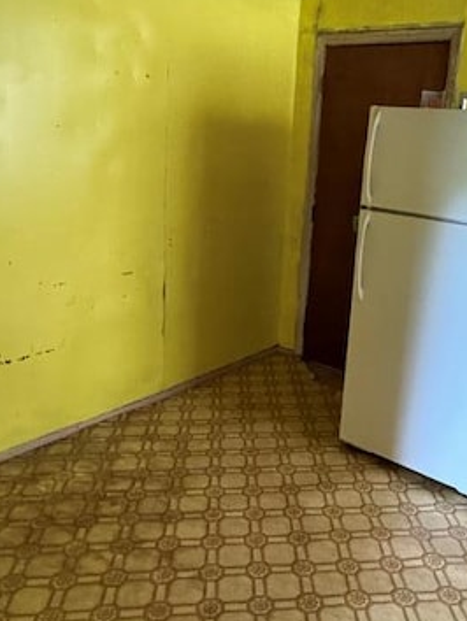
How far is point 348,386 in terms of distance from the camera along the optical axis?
280 cm

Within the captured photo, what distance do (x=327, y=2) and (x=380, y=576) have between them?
305 centimetres

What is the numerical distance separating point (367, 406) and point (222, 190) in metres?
1.48

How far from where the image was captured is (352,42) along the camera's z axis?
3293 mm

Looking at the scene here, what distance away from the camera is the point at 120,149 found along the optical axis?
2812mm

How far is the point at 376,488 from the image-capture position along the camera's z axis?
8.50ft

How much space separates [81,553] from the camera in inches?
88.0

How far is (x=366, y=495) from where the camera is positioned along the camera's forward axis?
2.54 m

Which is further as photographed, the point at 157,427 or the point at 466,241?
the point at 157,427

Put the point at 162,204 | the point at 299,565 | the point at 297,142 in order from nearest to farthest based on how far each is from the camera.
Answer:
the point at 299,565, the point at 162,204, the point at 297,142

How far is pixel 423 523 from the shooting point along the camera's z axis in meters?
2.35

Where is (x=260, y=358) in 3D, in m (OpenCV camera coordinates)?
(0.22, 0.31, 3.98)

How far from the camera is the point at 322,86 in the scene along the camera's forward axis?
3.48 m

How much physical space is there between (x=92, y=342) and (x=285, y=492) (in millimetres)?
1177

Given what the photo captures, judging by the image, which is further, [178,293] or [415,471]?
[178,293]

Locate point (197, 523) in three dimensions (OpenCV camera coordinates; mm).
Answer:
(-115, 818, 2375)

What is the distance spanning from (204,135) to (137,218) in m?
0.60

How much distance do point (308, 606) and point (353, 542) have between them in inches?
14.5

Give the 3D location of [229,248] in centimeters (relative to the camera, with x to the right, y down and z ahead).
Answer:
(0, -39, 351)

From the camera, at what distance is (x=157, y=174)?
118 inches

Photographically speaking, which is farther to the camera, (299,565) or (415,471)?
(415,471)

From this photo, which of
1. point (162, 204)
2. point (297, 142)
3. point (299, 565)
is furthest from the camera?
point (297, 142)

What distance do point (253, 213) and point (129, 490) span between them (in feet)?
5.81
